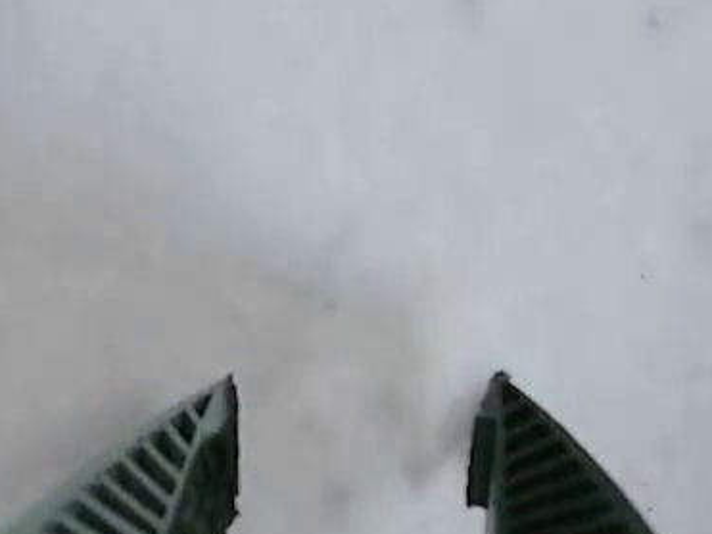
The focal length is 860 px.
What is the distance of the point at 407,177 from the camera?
140 mm

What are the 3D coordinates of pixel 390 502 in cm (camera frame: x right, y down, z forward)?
(0.6, 3.8, 14.2)

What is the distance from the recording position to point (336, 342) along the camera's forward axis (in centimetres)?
14.0

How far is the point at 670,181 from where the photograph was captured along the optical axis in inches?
5.63

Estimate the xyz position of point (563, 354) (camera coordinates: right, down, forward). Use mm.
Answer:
(33, 14, 143)

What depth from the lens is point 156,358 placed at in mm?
138

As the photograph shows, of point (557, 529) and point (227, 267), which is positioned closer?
point (557, 529)

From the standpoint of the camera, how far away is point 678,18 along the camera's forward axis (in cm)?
14.2

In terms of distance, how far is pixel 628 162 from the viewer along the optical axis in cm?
14.2

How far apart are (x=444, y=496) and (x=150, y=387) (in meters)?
0.051

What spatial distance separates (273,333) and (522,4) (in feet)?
0.215

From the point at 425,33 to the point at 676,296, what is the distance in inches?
2.29

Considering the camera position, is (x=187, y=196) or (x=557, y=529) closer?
(x=557, y=529)

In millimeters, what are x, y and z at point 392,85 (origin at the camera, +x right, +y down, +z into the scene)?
(6, -29, 139)

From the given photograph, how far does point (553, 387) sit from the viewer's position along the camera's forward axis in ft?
0.469

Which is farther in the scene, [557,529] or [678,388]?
[678,388]

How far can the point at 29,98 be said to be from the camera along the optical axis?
0.442 ft

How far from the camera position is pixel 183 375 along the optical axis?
138mm

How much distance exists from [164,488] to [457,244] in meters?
0.062

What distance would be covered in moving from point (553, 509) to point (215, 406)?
0.046 metres

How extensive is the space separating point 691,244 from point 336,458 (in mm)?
66
